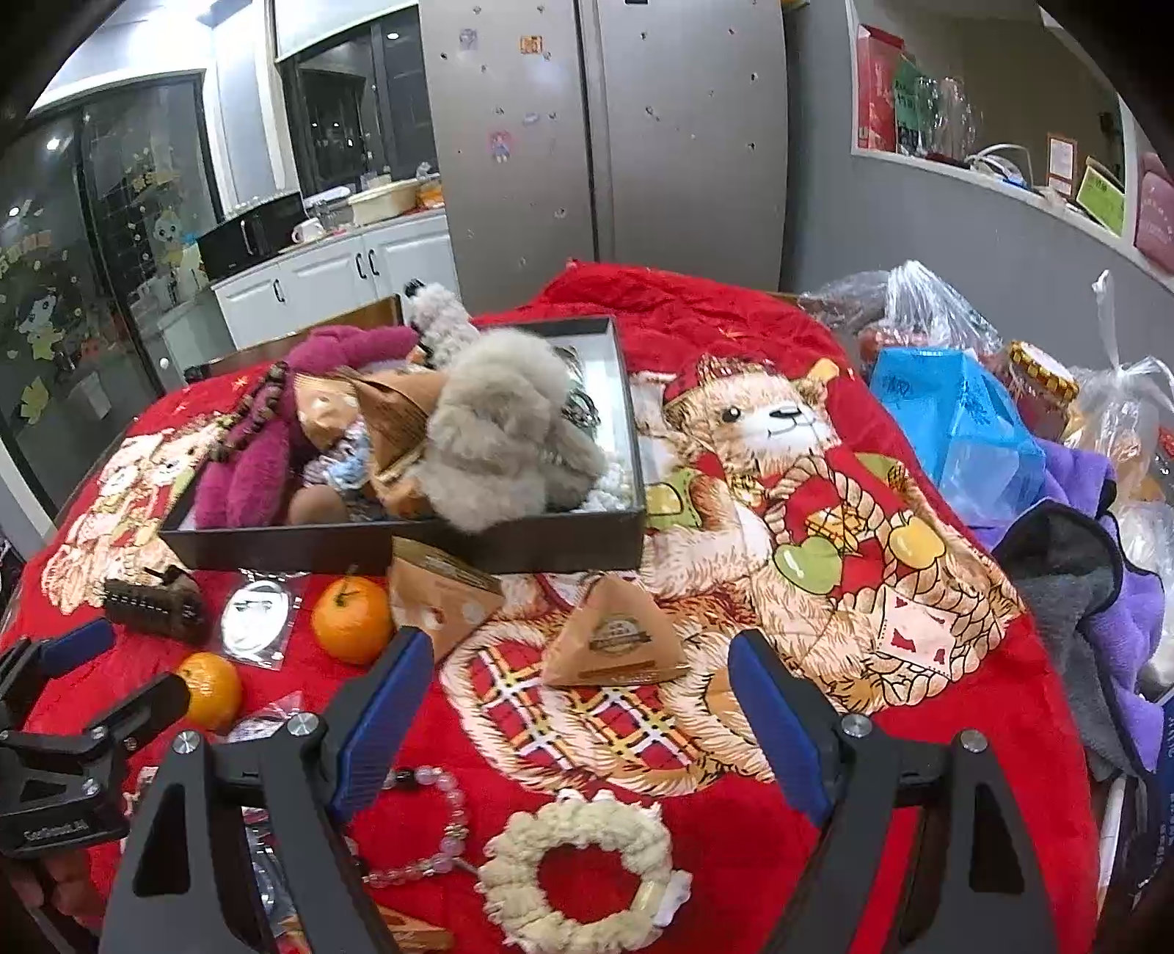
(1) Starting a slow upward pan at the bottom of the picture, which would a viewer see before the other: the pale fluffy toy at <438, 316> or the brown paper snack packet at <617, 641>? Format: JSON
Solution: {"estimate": "the brown paper snack packet"}
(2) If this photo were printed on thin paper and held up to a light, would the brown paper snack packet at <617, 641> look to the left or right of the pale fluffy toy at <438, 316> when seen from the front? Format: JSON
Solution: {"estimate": "right"}
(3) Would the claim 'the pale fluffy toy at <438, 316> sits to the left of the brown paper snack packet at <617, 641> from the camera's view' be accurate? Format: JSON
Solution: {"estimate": "yes"}
